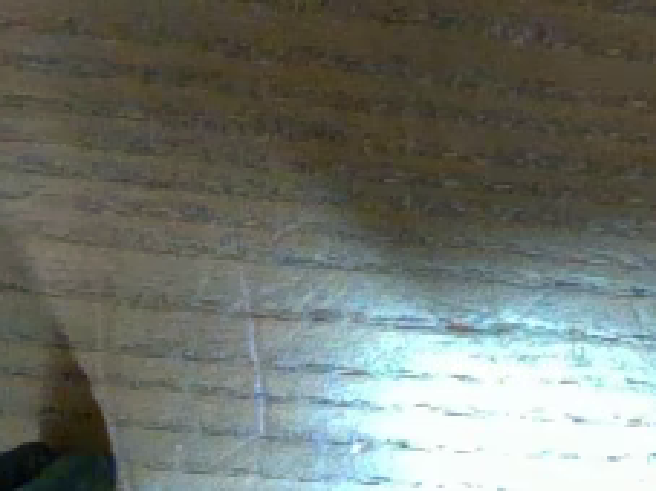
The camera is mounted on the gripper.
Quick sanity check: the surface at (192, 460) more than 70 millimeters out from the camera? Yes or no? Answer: Yes.
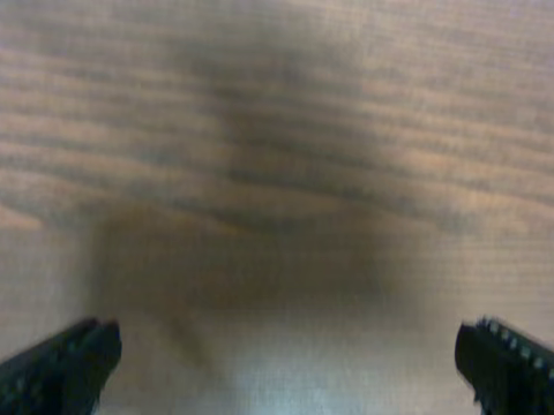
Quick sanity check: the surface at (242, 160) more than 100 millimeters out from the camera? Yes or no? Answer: Yes.
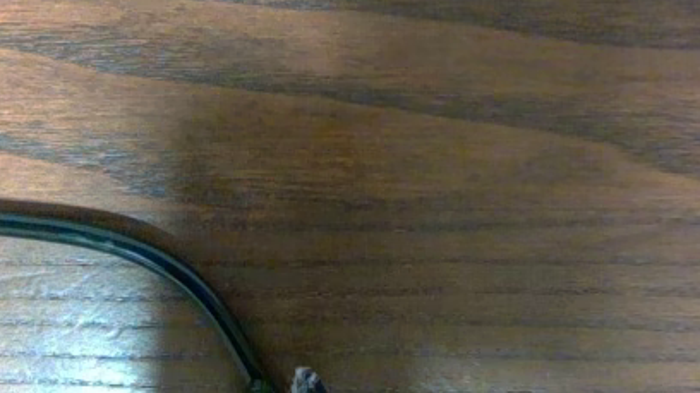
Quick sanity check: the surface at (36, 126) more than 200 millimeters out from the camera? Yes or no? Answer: No.
